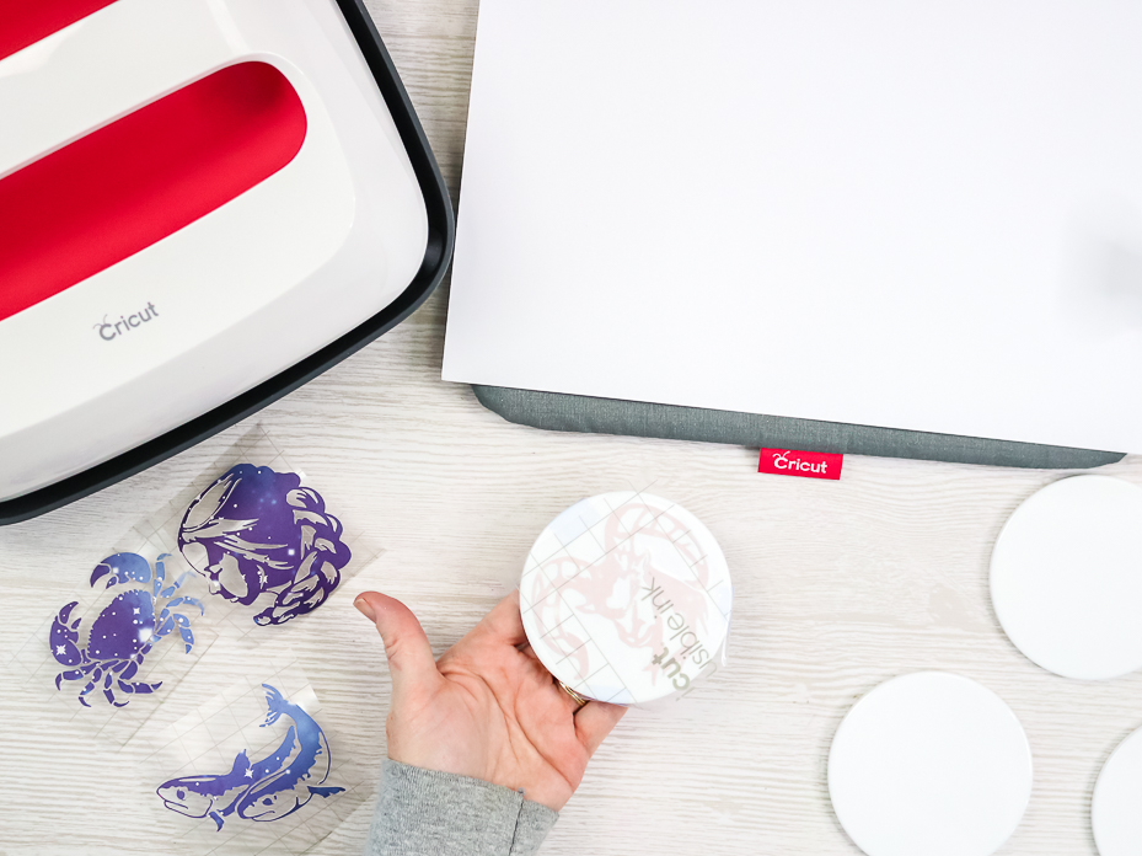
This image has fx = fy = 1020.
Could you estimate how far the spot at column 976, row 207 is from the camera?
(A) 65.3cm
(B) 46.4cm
B
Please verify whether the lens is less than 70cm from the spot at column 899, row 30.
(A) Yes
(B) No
A
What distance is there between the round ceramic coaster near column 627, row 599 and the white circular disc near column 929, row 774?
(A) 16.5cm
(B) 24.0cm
A
